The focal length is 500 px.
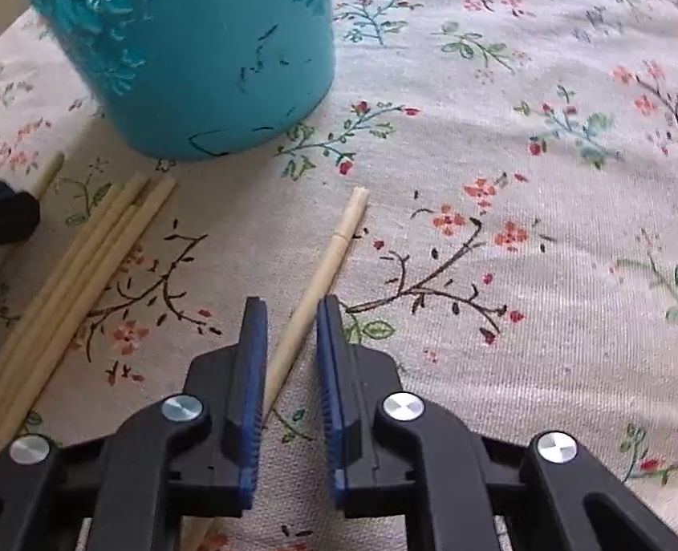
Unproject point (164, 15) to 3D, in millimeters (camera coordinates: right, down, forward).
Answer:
(-47, -70, 115)

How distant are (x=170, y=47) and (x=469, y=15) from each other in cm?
14.4

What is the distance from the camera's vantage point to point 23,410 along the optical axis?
0.122 m

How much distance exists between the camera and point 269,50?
14.2 centimetres

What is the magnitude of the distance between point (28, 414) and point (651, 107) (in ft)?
0.804

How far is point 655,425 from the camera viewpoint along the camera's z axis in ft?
0.341

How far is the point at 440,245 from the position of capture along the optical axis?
5.64 inches

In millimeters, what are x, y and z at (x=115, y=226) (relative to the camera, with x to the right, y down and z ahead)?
(-75, -15, 154)

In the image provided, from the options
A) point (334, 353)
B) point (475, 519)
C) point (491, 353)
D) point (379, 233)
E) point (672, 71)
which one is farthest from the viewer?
point (672, 71)

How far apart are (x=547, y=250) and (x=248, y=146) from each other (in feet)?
0.354

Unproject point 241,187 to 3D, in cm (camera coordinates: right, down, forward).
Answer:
(-3.3, -3.0, 16.3)

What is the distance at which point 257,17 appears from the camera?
129mm

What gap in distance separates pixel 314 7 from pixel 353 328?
0.104 metres

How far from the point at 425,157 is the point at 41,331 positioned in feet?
0.451

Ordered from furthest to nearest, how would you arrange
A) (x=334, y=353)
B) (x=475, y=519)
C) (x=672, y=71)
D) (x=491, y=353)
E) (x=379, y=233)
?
(x=672, y=71) → (x=379, y=233) → (x=491, y=353) → (x=334, y=353) → (x=475, y=519)

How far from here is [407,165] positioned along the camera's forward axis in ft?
0.523

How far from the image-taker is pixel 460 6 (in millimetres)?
204

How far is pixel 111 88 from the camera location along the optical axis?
0.469 ft

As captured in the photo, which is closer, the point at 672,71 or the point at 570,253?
the point at 570,253

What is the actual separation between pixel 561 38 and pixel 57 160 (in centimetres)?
22.7

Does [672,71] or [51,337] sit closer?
[51,337]

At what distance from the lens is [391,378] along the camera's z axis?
99 mm

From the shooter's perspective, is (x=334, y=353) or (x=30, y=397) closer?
(x=334, y=353)
